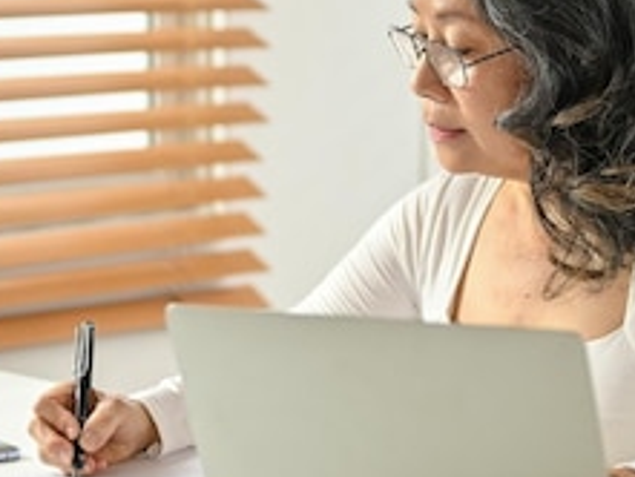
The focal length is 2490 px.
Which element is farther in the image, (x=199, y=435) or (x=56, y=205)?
(x=56, y=205)

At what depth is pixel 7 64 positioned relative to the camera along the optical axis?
3.19 metres

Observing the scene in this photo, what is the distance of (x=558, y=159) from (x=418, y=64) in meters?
0.17

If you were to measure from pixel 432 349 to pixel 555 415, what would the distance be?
0.10 meters

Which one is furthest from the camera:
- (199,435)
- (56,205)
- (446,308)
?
(56,205)

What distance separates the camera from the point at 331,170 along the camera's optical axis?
3.57 m

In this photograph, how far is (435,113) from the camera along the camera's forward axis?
232 cm

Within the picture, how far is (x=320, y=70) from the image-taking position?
3520 mm

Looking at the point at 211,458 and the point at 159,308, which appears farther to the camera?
the point at 159,308

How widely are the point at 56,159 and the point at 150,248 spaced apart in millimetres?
195

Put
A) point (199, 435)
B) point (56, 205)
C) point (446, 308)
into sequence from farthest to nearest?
1. point (56, 205)
2. point (446, 308)
3. point (199, 435)

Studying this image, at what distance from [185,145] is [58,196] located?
0.23 m

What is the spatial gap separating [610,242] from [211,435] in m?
0.56

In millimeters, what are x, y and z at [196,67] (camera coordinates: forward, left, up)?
(3346, 162, 230)

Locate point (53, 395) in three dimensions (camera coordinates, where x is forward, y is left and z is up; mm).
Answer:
(2225, 237, -140)

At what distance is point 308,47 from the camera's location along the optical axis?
3501 mm

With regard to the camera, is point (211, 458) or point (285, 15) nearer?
point (211, 458)

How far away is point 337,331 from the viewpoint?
1746 mm

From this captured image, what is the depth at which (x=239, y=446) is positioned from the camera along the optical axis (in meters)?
1.82

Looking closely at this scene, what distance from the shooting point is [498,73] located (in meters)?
2.29

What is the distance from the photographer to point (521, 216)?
7.82 feet

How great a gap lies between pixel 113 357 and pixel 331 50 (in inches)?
22.3

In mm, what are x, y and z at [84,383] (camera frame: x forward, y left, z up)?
(2211, 207, -129)
